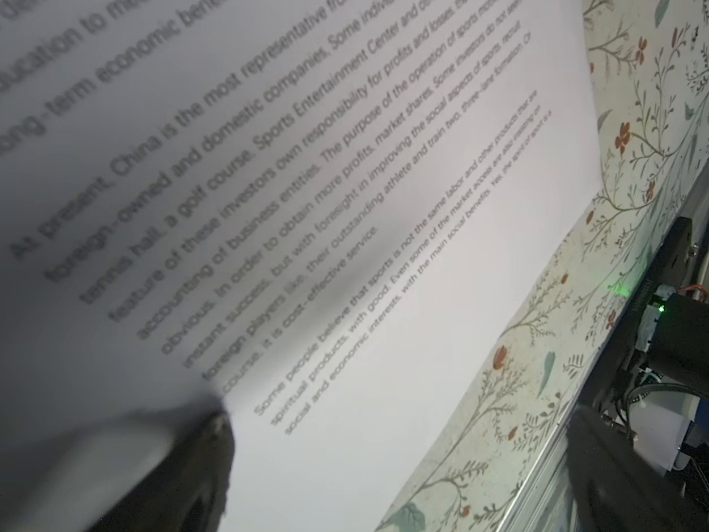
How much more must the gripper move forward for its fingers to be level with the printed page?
16 mm
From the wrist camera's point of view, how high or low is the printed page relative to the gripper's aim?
59 mm up
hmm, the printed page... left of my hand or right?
left
